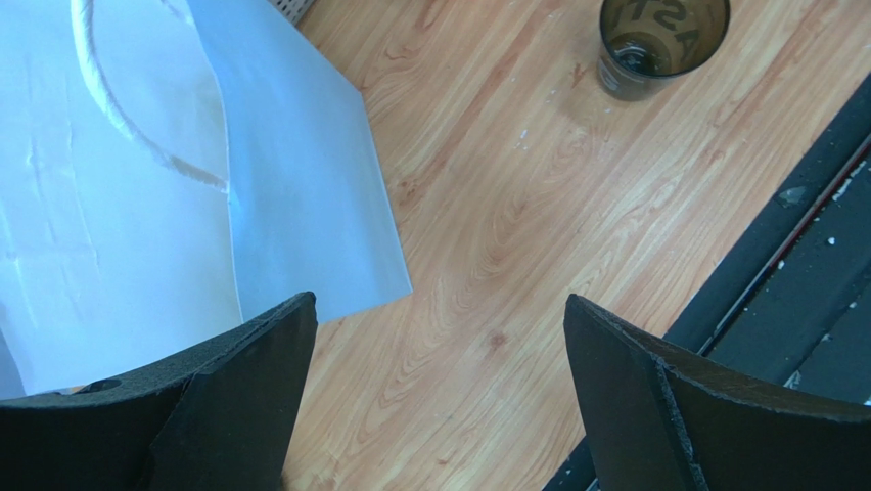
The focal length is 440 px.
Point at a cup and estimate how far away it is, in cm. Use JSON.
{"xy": [663, 35], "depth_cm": 38.1}
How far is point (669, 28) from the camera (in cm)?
37.1
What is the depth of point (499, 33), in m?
0.428
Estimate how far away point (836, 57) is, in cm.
37.9
